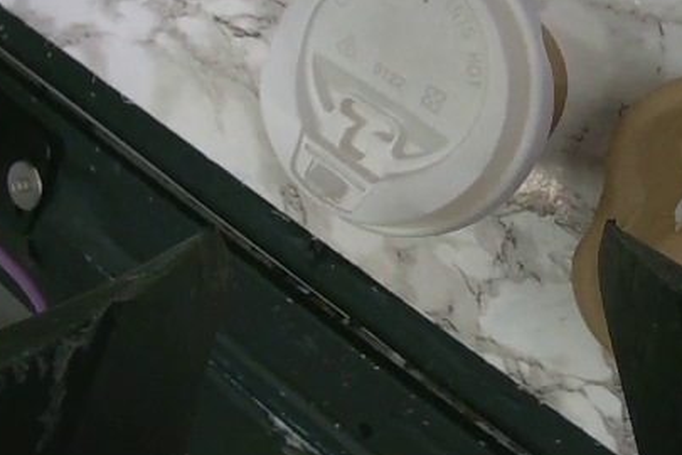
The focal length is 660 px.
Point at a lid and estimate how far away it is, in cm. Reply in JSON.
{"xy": [408, 76], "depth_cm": 18.4}
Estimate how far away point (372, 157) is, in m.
0.191
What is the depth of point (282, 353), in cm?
34.2
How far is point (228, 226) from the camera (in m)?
0.350
